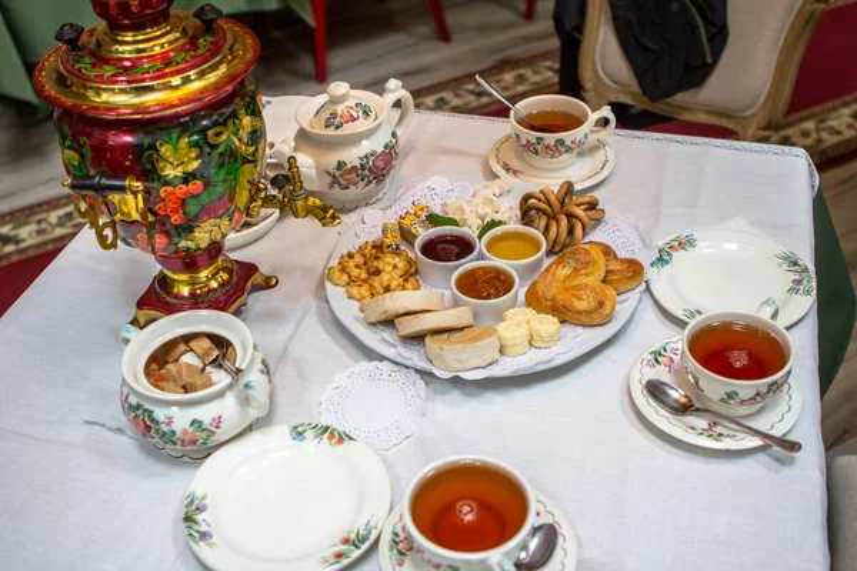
### Hey, how wide's the white teacup seen at [730, 387]? Reply in plain English.
Close to 0.090 m.

### Please tell me how long the floral rimmed plate seen at [703, 424] is. Reply in plain English.
0.141 m end to end.

### how long is the thing, the metal teaspoon seen at [689, 407]
Reply in plain English.
0.142 m end to end.

### How far back from the lens is the white teacup seen at [730, 387]? Reply in plain English.
The camera is 0.971 m from the white teacup seen at [730, 387].

### Compare the depth of the floral rimmed plate seen at [703, 424] and the empty white plate seen at [730, 276]. Which is farther? Reply in plain English.
the empty white plate

### real length of the empty white plate seen at [730, 276]? Reply in plain English.
About 0.160 m, I think.

### Tell me how far into the scene the metal teaspoon seen at [689, 407] sits, measured from the camera. Reply in plain English.
It's roughly 1.011 m from the lens.

